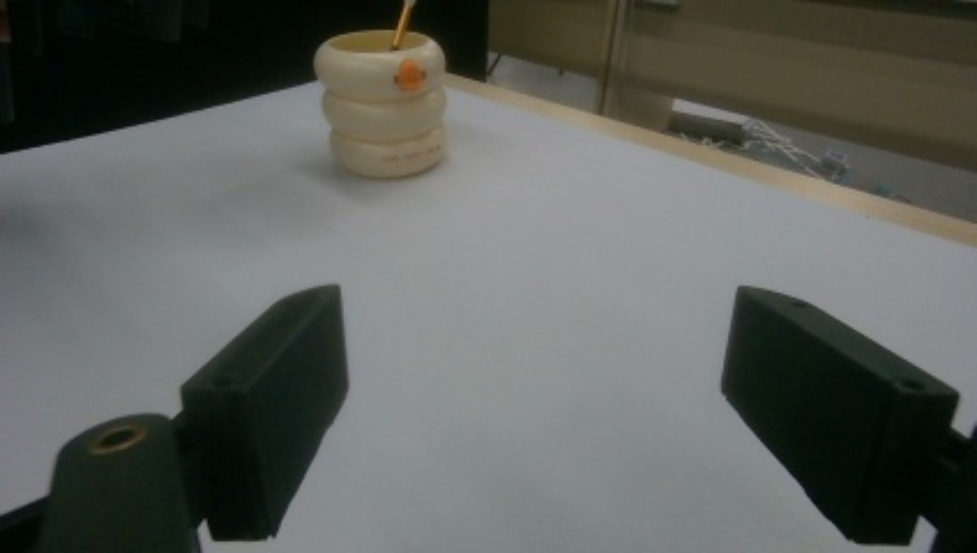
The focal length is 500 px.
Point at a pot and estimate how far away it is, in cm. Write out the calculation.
Position in the image: (383, 104)
Edge pixels: (323, 106), (442, 101)
Span in the image = √((442 − 323)² + (106 − 101)²) = 119 px
Real span ≈ 9.6 cm
Depth = focal length × real span ÷ span in the image = 500 × 9.6 ÷ 119 = 40.3 cm
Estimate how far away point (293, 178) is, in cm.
41.9
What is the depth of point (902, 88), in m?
1.270
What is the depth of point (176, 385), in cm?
24.4
